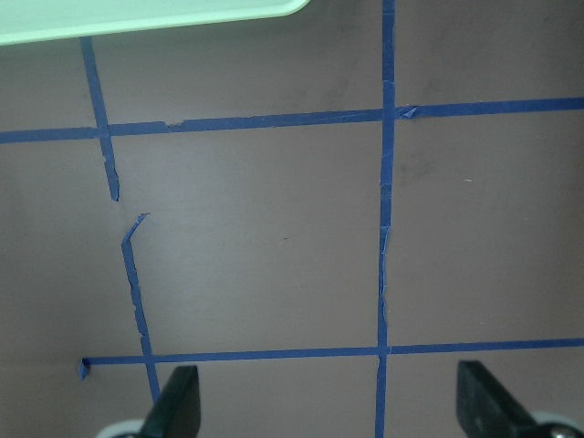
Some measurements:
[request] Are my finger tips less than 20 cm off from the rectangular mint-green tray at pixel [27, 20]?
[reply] no
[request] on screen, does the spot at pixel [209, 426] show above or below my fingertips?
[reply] below
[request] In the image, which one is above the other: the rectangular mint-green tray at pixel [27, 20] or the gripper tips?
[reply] the rectangular mint-green tray at pixel [27, 20]
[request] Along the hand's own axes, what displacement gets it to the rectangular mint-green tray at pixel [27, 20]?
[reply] left: 22.4 cm, up: 19.7 cm, forward: 19.1 cm
